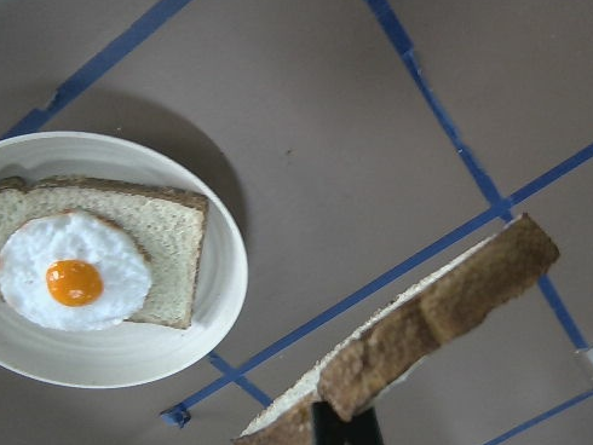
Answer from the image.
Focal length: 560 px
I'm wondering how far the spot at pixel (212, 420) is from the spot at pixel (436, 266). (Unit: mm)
approximately 233 mm
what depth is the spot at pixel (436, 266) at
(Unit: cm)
approximately 41.8 cm
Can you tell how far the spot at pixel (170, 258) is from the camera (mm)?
approximately 364 mm
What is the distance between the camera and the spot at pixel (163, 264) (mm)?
approximately 367 mm
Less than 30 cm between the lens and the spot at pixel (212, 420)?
no
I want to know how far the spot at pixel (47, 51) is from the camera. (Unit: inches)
approximately 12.1 in
